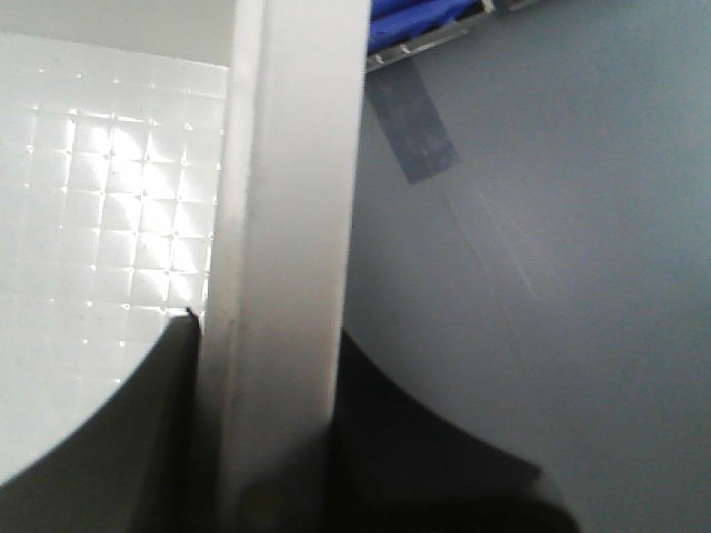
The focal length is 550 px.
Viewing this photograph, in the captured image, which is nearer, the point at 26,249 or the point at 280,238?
the point at 280,238

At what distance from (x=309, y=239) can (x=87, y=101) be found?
9.92 inches

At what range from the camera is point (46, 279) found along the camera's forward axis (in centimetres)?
26.8

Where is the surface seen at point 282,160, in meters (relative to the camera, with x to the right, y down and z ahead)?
(-0.010, -0.013, 0.080)

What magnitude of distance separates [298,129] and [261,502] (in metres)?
0.05

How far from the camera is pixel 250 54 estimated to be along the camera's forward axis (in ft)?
0.27

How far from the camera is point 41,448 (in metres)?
0.28

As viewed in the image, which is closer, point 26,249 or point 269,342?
point 269,342

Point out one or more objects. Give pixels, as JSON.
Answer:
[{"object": "tape strip", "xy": [413, 127]}]

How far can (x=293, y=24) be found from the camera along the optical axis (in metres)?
0.08

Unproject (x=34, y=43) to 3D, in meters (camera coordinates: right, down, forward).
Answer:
(-0.164, -0.104, 0.287)

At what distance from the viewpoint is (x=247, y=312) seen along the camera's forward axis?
0.259 feet

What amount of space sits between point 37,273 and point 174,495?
0.23 meters

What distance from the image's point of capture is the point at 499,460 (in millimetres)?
66

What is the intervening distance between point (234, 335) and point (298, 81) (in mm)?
38

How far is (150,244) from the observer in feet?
0.93

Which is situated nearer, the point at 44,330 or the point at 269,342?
the point at 269,342

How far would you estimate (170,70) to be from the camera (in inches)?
11.54
